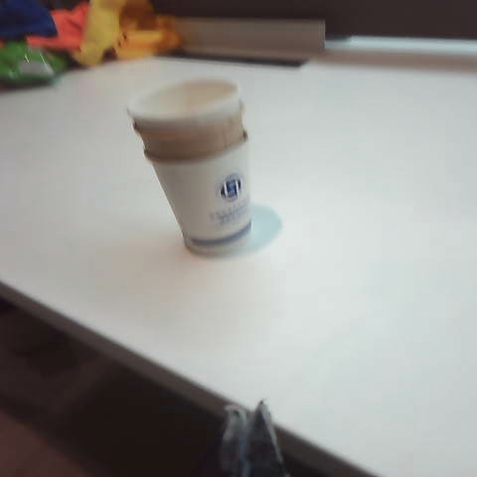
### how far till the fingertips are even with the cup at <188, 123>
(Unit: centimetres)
20.9 centimetres

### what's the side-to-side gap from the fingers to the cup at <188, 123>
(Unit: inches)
2.3 inches left

